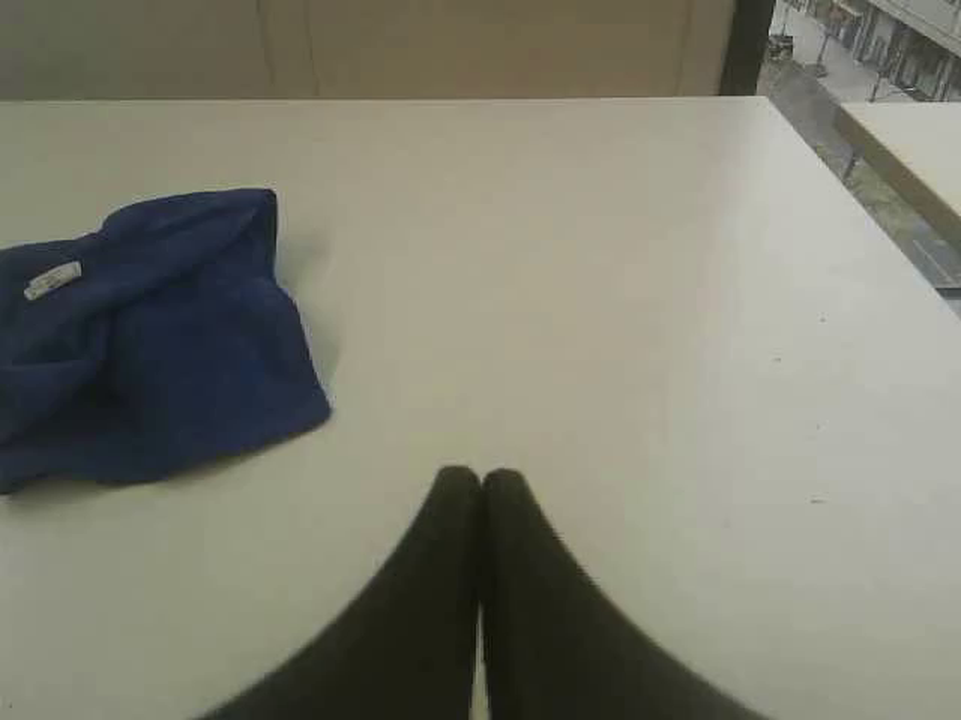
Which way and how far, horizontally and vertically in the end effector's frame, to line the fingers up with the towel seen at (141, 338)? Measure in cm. left 15.8 centimeters and down 5.7 centimeters
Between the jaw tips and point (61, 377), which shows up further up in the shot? point (61, 377)
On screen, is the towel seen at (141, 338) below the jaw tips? no
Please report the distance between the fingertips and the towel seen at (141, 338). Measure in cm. 28.6 centimeters
